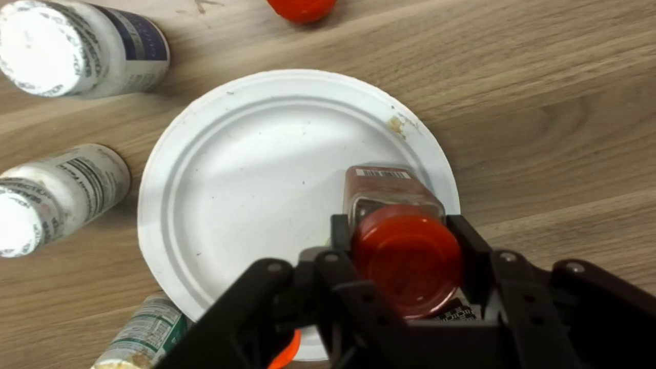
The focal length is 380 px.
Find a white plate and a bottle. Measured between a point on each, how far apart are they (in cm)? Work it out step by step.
White plate: at (256, 151), depth ~ 25.6 cm
Bottle: at (85, 50), depth ~ 16.1 cm
Difference in the image plane ~ 6.5 cm
Depth difference = 25.6 - 16.1 = 9.5 cm
Distance = sqrt(difference in the image plane**2 + depth difference**2) = sqrt(6.5**2 + 9.5**2) = 11.5 cm
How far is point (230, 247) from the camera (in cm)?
28.2
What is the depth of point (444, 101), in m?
0.246
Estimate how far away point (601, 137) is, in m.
0.252
